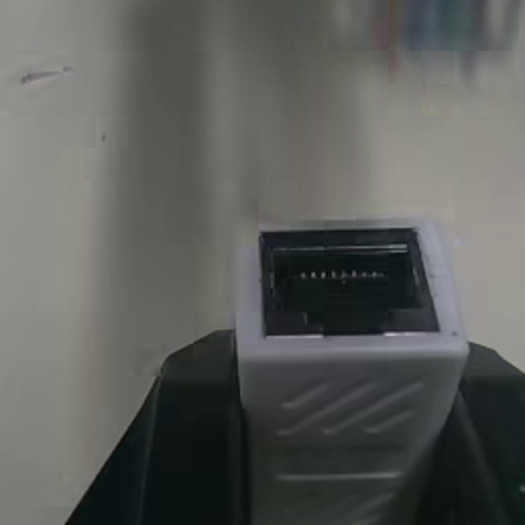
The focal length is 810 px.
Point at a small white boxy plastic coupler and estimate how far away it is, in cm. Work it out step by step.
Position in the image: (348, 346)
Edges: (241, 382), (461, 378)
Size in the image = √((461 − 241)² + (382 − 378)²) = 220 px
Actual size ≈ 2.0 cm
Distance from the camera = focal length × actual size ÷ size in the image = 810 × 2.0 ÷ 220 = 7.4 cm
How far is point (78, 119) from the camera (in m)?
0.14
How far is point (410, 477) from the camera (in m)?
0.08
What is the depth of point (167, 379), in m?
0.08
